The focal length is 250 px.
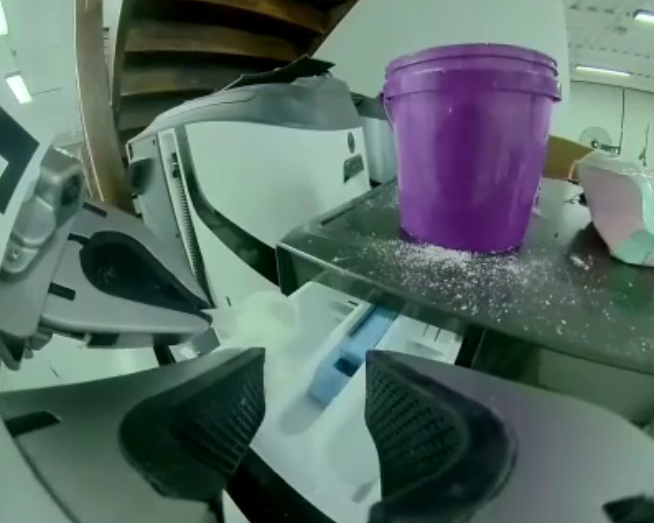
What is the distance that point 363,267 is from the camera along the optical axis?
0.662ft

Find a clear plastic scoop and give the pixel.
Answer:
(242, 316)

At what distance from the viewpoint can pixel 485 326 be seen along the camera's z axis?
137mm

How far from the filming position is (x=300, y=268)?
0.259 metres

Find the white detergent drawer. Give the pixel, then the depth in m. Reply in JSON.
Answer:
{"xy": [310, 313], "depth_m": 0.255}

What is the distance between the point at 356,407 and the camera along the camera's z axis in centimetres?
16.1

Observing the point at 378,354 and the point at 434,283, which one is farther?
the point at 434,283

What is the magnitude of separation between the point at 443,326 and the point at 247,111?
464mm

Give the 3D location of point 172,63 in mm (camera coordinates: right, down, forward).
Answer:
(-842, -1059, 956)

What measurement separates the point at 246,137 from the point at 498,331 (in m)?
0.468

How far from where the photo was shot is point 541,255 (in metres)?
0.189

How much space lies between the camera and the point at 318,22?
3.790ft

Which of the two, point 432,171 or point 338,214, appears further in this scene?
point 338,214

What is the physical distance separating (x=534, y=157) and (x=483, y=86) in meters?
0.076

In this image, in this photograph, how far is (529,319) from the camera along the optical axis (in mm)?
131

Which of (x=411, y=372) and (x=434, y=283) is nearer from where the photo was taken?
(x=411, y=372)

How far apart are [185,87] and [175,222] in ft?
3.625

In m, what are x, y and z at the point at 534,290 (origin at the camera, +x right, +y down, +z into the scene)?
(0.149, 0.024, 0.153)

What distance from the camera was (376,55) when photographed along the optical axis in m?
1.177
